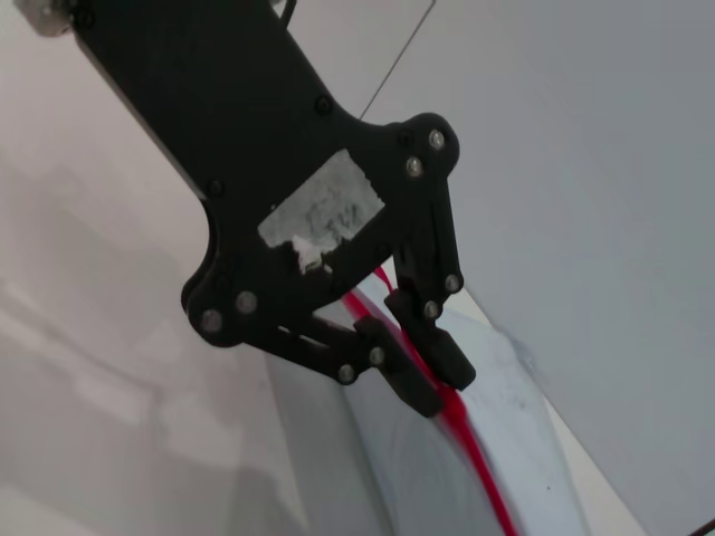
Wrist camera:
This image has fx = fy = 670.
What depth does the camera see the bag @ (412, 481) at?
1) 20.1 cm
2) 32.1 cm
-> 2) 32.1 cm
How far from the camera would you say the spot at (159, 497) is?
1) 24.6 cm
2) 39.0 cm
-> 1) 24.6 cm
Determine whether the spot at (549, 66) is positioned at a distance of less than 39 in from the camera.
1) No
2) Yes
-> 2) Yes
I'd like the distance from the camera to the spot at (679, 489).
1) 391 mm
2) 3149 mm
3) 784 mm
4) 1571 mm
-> 1) 391 mm
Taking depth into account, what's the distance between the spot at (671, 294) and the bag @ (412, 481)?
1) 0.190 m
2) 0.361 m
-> 1) 0.190 m
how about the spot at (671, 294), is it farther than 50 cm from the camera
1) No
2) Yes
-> 1) No
